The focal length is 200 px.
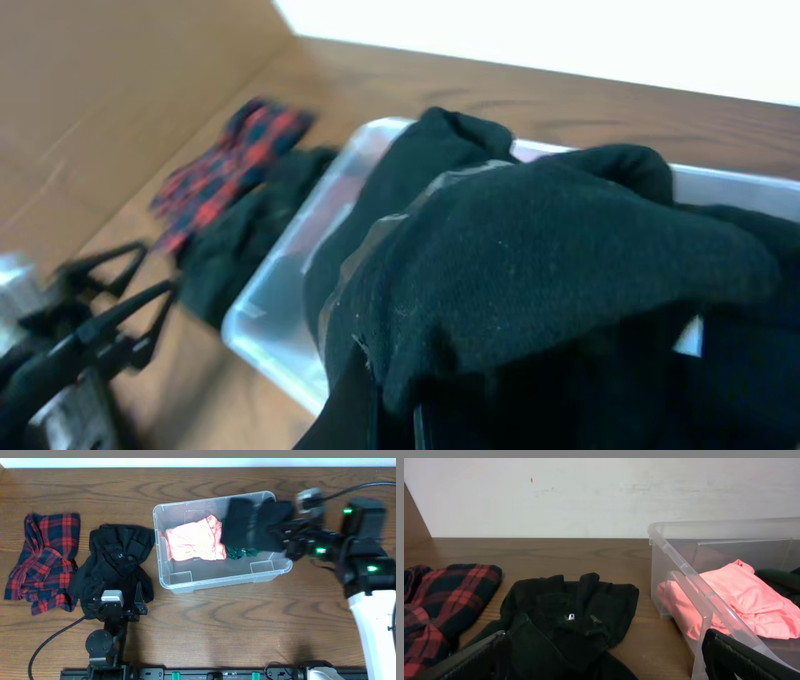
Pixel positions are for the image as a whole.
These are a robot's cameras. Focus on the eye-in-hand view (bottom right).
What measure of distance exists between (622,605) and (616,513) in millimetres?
350

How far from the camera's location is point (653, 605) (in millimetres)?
354

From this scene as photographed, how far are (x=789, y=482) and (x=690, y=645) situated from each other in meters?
0.561

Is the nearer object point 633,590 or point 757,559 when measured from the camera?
point 633,590

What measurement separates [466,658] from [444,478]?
0.653m

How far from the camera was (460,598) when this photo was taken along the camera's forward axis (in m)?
0.313

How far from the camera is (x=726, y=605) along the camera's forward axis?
0.542ft

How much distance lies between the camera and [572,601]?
26.8 cm

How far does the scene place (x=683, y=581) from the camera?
0.224m

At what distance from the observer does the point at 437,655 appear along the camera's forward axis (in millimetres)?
235

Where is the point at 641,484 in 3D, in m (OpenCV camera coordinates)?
(0.100, -0.227, 0.529)

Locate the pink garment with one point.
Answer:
[731,600]

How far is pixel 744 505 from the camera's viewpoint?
1.815ft

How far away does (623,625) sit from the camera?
11.31 inches

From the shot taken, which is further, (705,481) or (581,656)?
(705,481)

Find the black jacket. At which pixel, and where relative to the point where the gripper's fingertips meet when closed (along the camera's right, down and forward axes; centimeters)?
(571, 619), offset (-3.8, 2.7, 14.9)

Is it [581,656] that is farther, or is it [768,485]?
[768,485]

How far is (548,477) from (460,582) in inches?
13.19

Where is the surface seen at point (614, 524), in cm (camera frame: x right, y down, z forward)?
(3.2, -13.2, 58.5)
